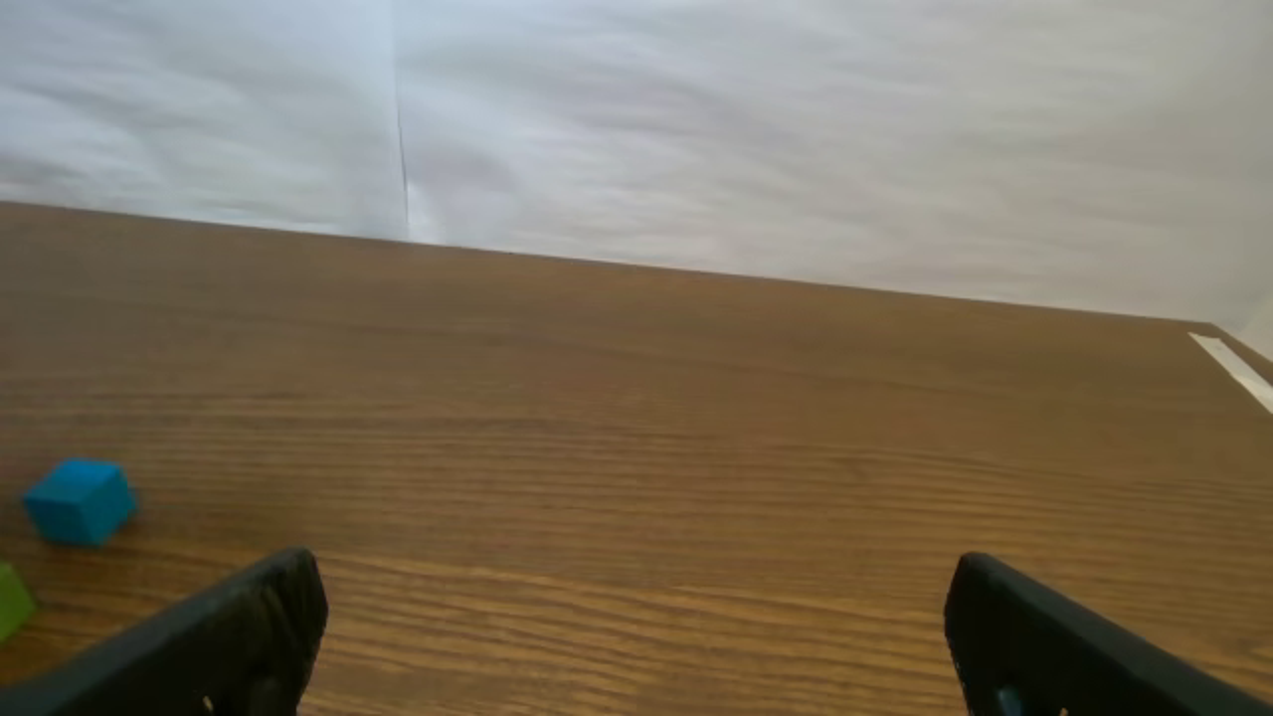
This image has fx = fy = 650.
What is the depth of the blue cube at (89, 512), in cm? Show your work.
Actual span ~ 4.1 cm
Edges: (54, 470), (110, 537)
Apparent span = sqrt((110 - 54)**2 + (537 - 470)**2) = 87 px
Distance from the camera = focal length * actual span / apparent span = 650 * 4.1 / 87 = 30.6 cm
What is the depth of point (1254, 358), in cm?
59.0
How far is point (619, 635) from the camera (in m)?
0.285
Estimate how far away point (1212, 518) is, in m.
0.390
